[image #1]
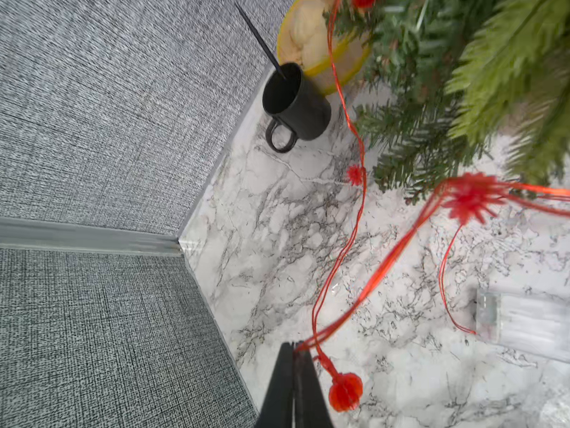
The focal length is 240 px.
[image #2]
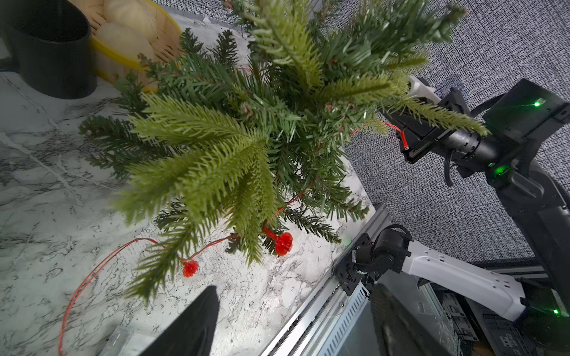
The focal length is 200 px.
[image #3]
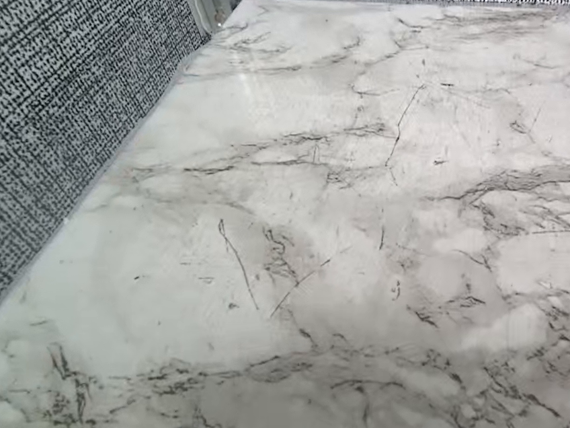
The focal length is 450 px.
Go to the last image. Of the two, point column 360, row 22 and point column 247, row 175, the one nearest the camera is point column 247, row 175.
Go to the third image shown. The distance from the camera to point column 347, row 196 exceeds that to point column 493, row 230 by 3.6 centimetres.
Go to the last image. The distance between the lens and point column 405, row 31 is 33.1 centimetres.
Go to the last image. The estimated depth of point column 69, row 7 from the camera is 35.0 centimetres.
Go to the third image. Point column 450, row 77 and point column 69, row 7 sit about 26.1 centimetres from each other.
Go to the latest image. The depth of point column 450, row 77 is 28.7 centimetres.
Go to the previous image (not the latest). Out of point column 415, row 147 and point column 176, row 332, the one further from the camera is point column 415, row 147.
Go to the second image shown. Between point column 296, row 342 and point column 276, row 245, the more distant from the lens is point column 296, row 342.
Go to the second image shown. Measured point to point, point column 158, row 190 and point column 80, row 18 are 34.5 centimetres apart.
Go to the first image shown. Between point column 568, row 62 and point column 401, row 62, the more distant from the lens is point column 401, row 62.
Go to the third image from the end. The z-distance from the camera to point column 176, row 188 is 63.5 centimetres.
